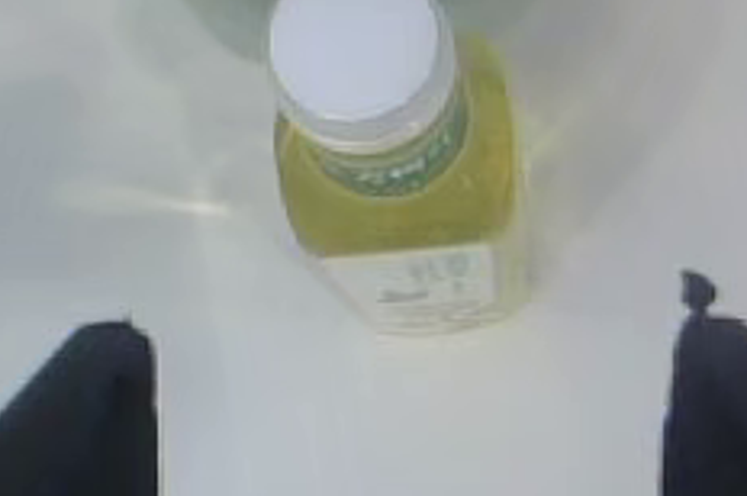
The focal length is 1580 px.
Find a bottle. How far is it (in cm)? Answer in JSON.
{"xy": [394, 127], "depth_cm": 33.9}
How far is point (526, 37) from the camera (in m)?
0.551
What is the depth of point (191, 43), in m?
0.566
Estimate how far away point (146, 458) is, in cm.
11.5
